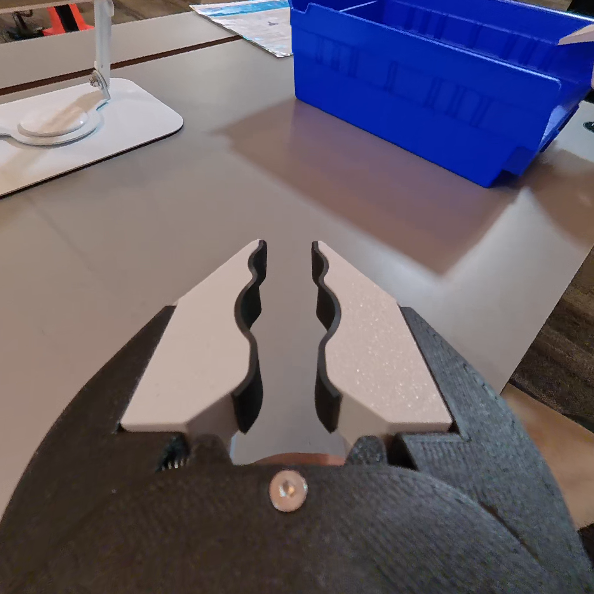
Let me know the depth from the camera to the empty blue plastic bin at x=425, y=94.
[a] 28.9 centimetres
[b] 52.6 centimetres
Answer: [a] 28.9 centimetres
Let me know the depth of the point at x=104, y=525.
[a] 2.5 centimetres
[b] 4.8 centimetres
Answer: [b] 4.8 centimetres
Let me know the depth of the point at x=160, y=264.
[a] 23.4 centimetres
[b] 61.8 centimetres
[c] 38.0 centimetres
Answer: [a] 23.4 centimetres
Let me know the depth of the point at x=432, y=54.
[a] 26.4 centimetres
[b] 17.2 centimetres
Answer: [a] 26.4 centimetres
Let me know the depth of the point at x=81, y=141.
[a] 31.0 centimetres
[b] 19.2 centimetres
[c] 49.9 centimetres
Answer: [a] 31.0 centimetres
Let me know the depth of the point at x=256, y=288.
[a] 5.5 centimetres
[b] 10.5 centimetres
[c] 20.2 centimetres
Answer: [b] 10.5 centimetres
